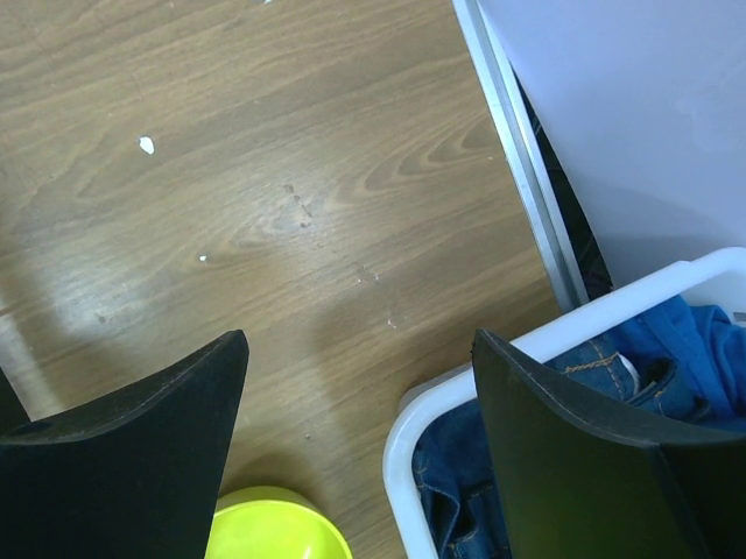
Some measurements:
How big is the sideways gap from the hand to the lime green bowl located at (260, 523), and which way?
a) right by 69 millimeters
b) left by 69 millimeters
b

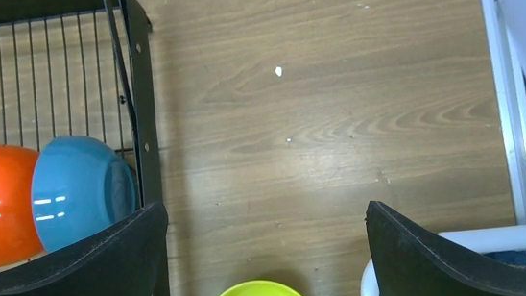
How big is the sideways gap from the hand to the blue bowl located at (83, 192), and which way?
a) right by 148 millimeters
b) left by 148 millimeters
b

